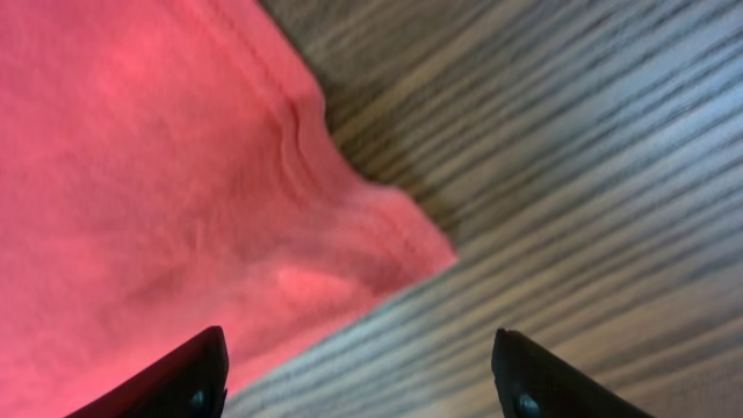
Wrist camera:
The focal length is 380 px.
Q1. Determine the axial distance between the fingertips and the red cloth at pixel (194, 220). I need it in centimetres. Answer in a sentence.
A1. The approach depth from the fingertips to the red cloth at pixel (194, 220) is about 3.2 cm.

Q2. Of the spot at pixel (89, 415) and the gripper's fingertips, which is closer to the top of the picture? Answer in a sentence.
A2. The gripper's fingertips are nearer the top of the picture than the spot at pixel (89, 415).

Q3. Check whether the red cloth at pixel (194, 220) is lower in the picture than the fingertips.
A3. No.

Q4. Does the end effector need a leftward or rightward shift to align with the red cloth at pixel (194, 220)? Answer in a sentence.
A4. For alignment with the red cloth at pixel (194, 220), the direction of travel is left.

